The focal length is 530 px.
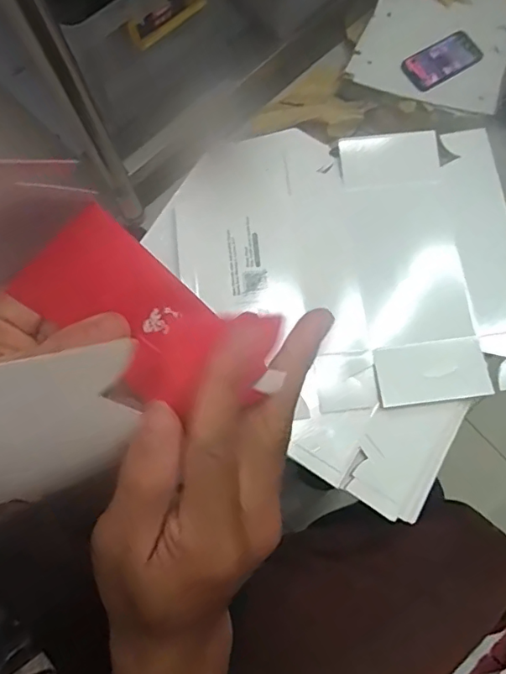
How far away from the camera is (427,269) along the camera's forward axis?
22.03 inches

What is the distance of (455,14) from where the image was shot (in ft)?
3.54

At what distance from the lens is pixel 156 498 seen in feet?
0.72

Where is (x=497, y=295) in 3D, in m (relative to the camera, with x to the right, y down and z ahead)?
(0.255, -0.044, 0.539)

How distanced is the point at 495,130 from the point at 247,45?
0.59 meters

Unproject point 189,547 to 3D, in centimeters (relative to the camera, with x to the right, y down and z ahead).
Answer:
(-2.5, 8.4, 21.7)

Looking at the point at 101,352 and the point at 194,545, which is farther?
the point at 194,545

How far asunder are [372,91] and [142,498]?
106.3 centimetres

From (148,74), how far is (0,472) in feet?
3.13

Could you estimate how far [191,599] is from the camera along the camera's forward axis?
219 millimetres

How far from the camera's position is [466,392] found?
50.5 cm

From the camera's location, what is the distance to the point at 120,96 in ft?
3.29

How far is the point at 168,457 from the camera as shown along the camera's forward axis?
0.711 feet

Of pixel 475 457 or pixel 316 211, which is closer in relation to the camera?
pixel 316 211

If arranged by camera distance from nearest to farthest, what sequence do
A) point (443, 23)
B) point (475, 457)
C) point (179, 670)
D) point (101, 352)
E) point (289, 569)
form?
point (101, 352) → point (179, 670) → point (289, 569) → point (475, 457) → point (443, 23)

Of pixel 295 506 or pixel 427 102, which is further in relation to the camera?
pixel 427 102

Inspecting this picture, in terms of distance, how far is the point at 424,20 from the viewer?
1.07m

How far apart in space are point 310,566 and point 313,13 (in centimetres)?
98.4

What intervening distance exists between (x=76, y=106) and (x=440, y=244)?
61.2cm

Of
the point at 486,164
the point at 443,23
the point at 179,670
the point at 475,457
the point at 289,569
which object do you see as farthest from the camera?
the point at 443,23

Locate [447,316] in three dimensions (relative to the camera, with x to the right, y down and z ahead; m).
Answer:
(0.203, -0.021, 0.542)

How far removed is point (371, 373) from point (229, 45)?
2.546 feet

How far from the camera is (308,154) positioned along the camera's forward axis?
22.19 inches
